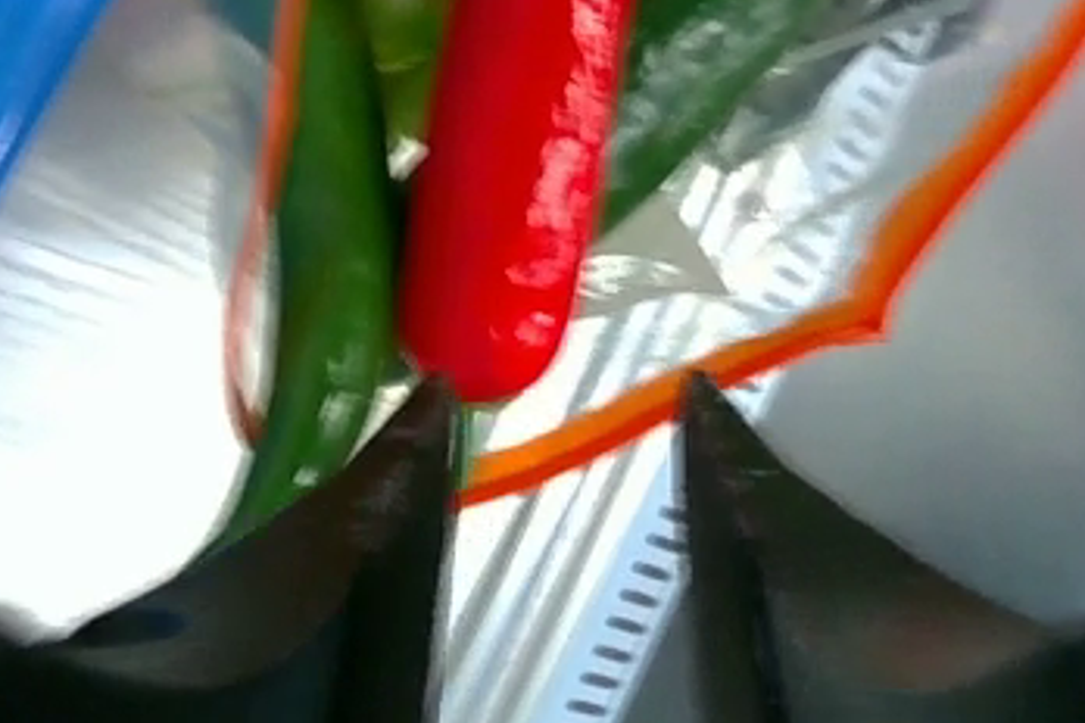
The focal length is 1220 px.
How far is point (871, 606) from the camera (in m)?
0.078
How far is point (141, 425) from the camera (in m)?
0.337
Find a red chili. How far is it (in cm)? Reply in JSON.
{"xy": [509, 179], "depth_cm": 19.5}
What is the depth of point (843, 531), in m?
0.095
